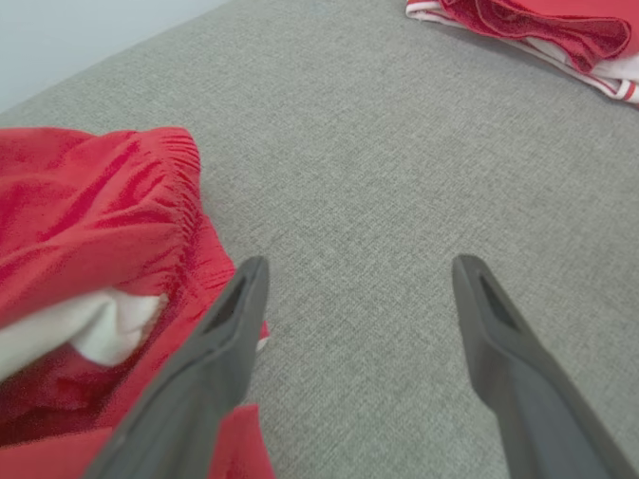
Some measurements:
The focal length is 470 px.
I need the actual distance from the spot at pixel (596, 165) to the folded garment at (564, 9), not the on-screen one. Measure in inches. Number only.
3.9
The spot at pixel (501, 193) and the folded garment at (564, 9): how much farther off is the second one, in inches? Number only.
1.7
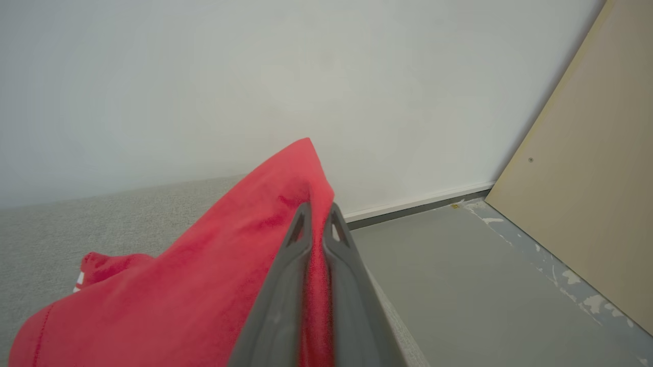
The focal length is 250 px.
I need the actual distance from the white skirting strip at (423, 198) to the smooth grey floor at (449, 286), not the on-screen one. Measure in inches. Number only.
9.9
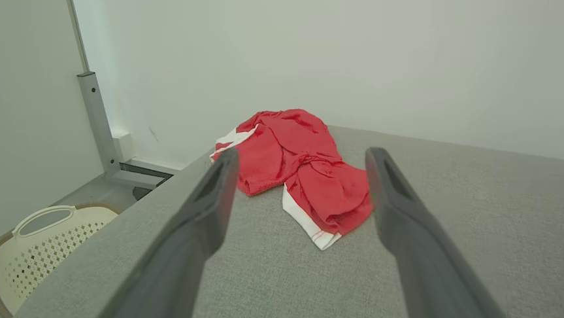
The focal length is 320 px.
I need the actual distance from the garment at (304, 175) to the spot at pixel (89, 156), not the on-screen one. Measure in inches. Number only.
32.6
